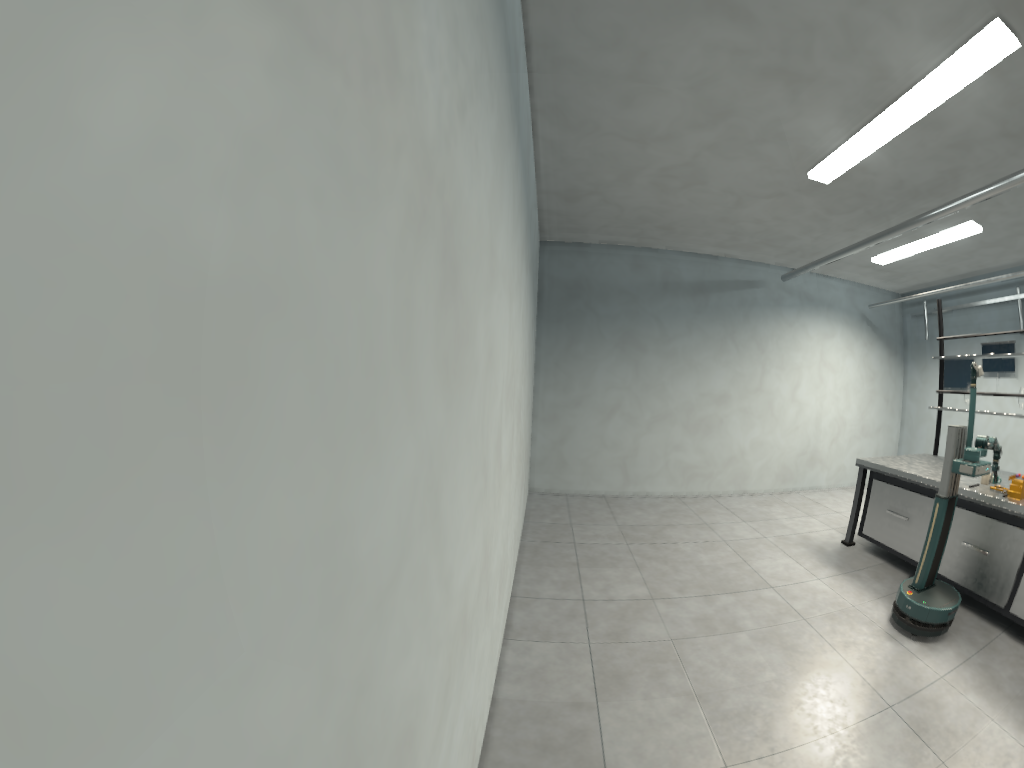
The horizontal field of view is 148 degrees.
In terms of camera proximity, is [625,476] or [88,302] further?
[625,476]

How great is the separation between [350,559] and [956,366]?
7.29 m

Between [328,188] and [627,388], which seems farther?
[627,388]

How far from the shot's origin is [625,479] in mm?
4932

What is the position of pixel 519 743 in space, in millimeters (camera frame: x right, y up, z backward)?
(31, -1489, -1162)

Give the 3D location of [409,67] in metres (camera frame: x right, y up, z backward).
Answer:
(-0.108, 0.333, -0.313)

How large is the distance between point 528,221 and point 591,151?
948mm

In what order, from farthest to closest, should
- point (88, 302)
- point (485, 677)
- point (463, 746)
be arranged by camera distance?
point (485, 677) > point (463, 746) > point (88, 302)

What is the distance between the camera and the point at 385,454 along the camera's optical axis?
36.5 cm

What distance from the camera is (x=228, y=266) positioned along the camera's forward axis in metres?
0.15

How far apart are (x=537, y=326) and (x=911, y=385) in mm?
6504

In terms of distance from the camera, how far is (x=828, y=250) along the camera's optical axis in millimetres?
3693

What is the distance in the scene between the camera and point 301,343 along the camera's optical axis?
0.722 ft

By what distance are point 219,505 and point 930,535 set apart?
125.82 inches

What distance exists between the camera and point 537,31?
1467 millimetres

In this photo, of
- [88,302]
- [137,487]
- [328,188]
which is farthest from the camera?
[328,188]

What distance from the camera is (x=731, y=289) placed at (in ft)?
15.59

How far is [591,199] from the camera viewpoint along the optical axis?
11.796 ft

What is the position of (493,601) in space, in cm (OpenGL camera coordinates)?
(-7.2, -84.7, -138.2)

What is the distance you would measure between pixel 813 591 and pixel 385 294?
3392 mm

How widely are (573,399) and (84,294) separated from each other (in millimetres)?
4990

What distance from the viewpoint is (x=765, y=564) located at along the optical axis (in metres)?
2.67

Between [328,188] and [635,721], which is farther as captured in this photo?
[635,721]
